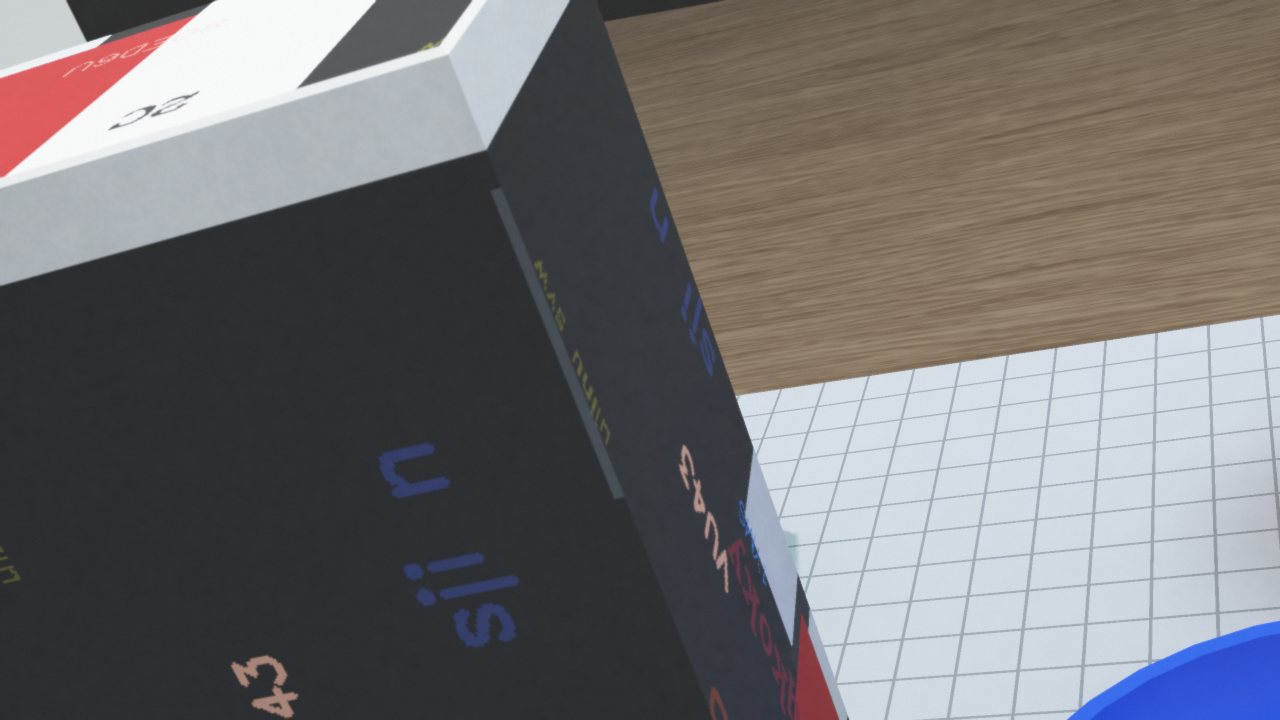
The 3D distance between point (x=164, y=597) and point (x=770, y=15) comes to 370cm.
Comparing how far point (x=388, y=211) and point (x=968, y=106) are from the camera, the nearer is point (x=388, y=211).
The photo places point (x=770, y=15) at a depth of 379cm.
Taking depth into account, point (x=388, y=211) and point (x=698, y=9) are 397cm apart.
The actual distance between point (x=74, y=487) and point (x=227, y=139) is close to 5cm.
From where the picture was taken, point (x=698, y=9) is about 404cm away.
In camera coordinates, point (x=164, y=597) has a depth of 20cm.
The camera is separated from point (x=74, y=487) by 19cm.
